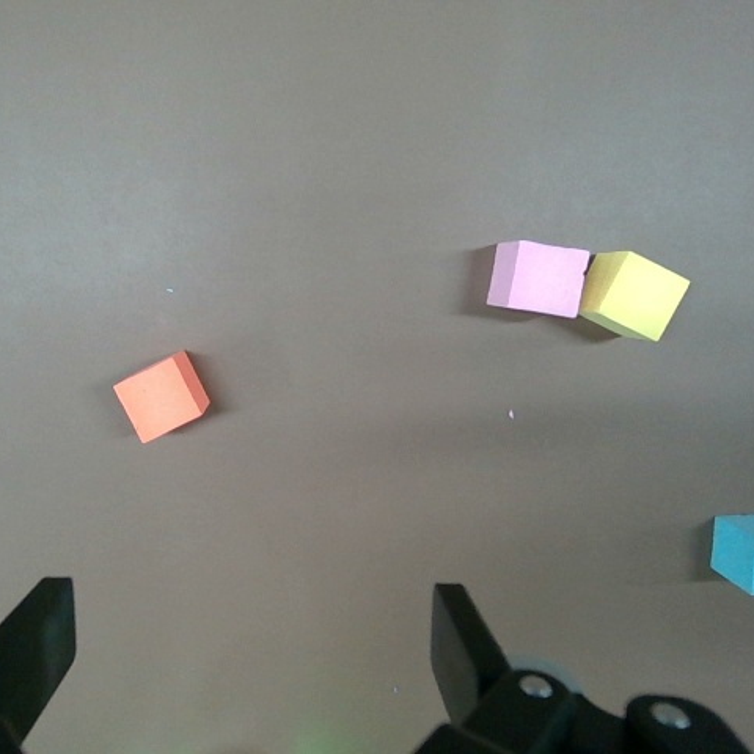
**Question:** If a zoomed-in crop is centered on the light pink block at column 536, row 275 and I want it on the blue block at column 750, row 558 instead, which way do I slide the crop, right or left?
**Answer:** Right

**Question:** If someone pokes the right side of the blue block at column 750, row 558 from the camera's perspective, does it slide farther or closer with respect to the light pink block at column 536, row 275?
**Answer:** Closer

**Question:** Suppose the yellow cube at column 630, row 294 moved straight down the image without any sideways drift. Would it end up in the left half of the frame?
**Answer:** No

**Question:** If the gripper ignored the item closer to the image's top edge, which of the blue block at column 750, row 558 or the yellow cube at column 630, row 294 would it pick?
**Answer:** The blue block

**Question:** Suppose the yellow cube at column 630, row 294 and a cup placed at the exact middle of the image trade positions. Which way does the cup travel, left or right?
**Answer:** Right

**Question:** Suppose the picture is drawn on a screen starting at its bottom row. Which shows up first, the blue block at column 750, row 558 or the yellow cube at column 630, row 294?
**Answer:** The blue block

